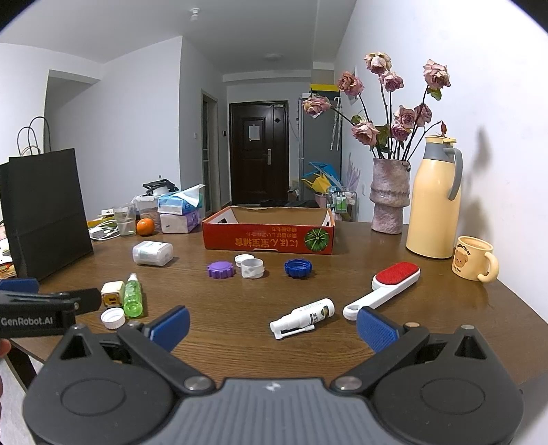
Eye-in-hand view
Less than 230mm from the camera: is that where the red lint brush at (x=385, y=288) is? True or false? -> False.
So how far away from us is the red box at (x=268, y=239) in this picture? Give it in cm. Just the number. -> 60.9
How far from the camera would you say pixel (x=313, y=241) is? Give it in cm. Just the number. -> 59.4
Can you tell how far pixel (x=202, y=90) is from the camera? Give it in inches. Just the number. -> 136.3
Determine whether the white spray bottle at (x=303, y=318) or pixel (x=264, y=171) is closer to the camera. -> white spray bottle at (x=303, y=318)
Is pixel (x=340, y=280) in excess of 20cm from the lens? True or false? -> True.
